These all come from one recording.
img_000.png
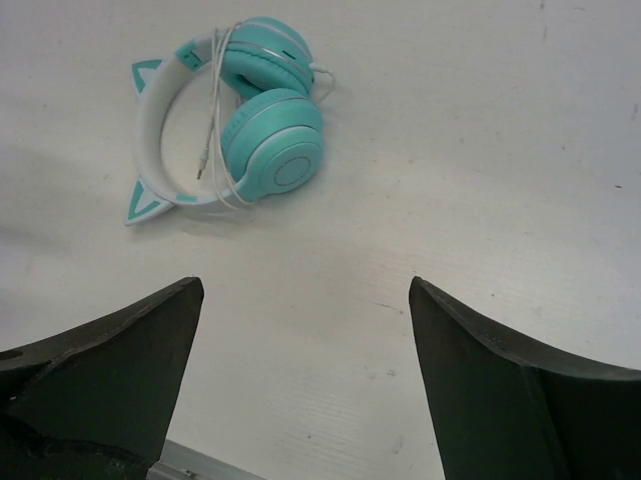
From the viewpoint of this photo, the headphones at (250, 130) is 29.0 cm away.
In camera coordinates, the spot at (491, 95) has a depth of 34.7 cm.
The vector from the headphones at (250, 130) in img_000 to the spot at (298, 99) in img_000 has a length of 4.6 cm.
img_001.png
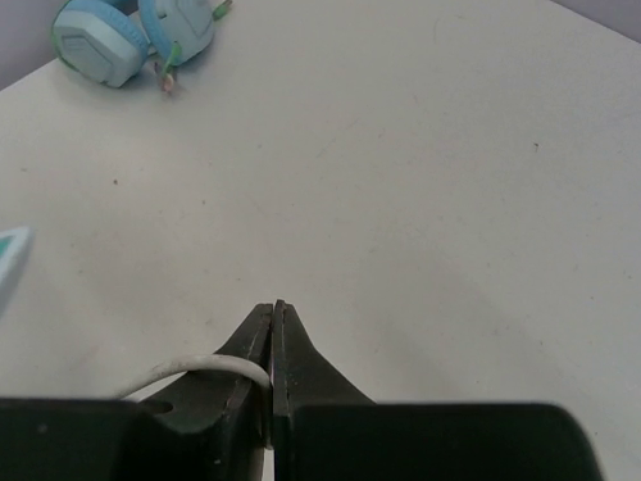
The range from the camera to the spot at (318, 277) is 42.1 cm.
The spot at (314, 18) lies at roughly 60.2 cm from the camera.
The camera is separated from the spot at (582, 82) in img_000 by 33.6 cm.
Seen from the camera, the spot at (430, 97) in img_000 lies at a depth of 35.6 cm.
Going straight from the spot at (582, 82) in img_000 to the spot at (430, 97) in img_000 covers 12.9 cm.
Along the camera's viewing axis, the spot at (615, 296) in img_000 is 29.3 cm out.
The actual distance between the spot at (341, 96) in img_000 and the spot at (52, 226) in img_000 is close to 31.4 cm.
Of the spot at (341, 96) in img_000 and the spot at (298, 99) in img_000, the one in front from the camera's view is the spot at (298, 99) in img_000.
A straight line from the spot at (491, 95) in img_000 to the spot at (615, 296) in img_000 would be 19.4 cm long.
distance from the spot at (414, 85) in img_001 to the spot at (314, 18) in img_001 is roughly 16.6 cm
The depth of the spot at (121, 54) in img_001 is 51.3 cm.
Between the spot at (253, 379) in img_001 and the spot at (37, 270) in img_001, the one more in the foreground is the spot at (253, 379) in img_001.
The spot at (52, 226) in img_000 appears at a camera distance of 38.9 cm.
